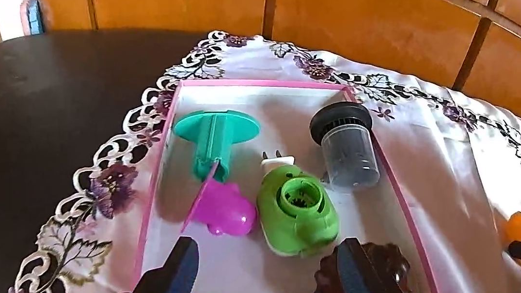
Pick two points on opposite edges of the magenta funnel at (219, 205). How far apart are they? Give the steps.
Real size ≈ 4.2 cm
Opposite edges: (197, 195), (254, 223)
Apparent size = √((254 - 197)² + (223 - 195)²) = 64 px
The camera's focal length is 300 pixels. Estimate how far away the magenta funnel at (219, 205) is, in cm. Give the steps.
Depth = focal length · real size / apparent size = 300 · 4.2 / 64 = 19.7 cm
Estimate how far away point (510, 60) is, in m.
0.40
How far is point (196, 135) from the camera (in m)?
0.26
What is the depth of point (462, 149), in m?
0.32
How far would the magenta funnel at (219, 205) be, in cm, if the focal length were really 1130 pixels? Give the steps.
Depth = focal length · real size / apparent size = 1130 · 4.2 / 64 = 74.2 cm
